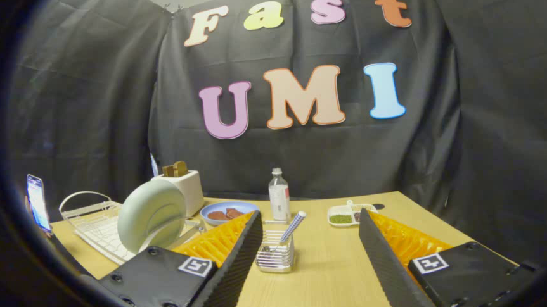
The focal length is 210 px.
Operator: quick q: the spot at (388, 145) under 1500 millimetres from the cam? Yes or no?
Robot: yes
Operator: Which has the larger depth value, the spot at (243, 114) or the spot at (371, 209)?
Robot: the spot at (243, 114)
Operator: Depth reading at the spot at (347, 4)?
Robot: around 824 millimetres
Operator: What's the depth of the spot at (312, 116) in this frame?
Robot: around 939 millimetres
